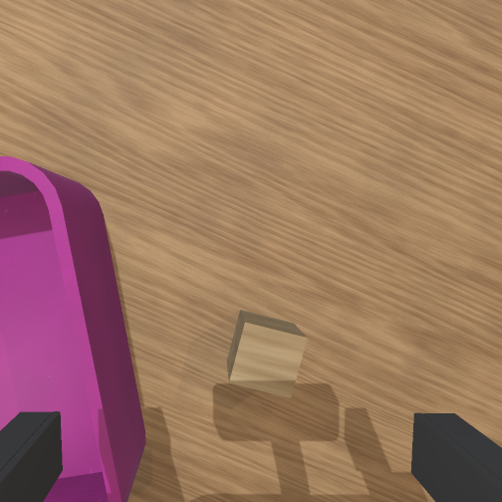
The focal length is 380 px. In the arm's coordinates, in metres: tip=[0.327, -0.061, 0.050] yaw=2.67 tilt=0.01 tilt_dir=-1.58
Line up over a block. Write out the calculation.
Block: at (265, 354)
Going straight down, the gripper lands at: (224, 338)
Gap right in the image: about 0.020 m
Gap up in the image: about 0.001 m
Image right, in the arm's axes = (cos(yaw), sin(yaw)) = (cos(2.67), sin(2.67)) = (-0.891, 0.454)
Image up, in the arm's axes = (-sin(yaw), cos(yaw)) = (-0.454, -0.891)
Move = gap right * image right + gap up * image up = 0.020 * (-0.891, 0.454) + 0.001 * (-0.454, -0.891) = (-0.018, 0.008) m
Target = tip + move = (0.327, -0.061) + (-0.018, 0.008) = (0.309, -0.053) m
Distance to move = sqrt((-0.018)^2 + 0.008^2) = 0.01970 m
Lined up before moving (within 0.02 m)? 0.01970 < 0.02, so yes
